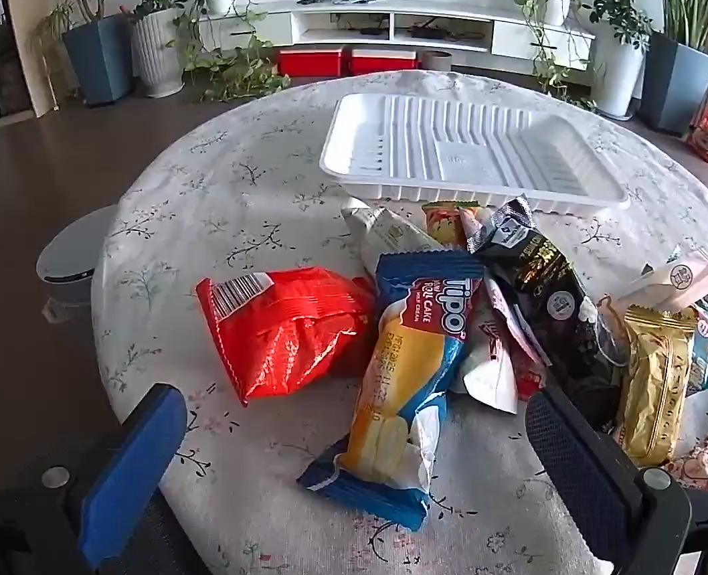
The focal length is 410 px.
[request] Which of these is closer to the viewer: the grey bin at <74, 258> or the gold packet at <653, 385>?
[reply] gold packet
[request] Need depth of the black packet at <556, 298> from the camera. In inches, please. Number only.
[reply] 7.4
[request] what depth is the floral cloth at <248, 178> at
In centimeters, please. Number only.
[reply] 38.0
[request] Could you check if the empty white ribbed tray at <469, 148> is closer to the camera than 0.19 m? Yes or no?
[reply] No.
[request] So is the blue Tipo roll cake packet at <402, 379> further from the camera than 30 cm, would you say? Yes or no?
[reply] No.
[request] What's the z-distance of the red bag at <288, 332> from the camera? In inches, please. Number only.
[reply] 6.3
